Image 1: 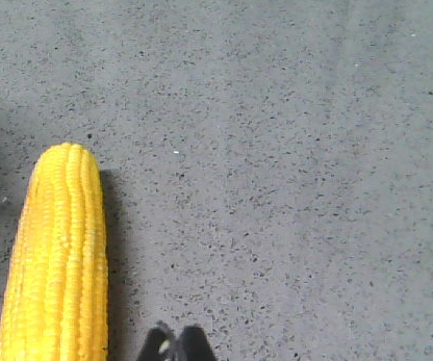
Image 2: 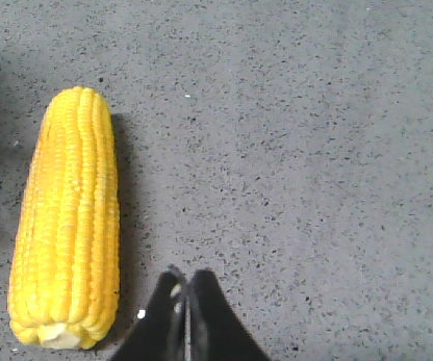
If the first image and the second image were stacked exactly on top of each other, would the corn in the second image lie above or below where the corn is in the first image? Above.
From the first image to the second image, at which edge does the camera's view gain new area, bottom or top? Bottom.
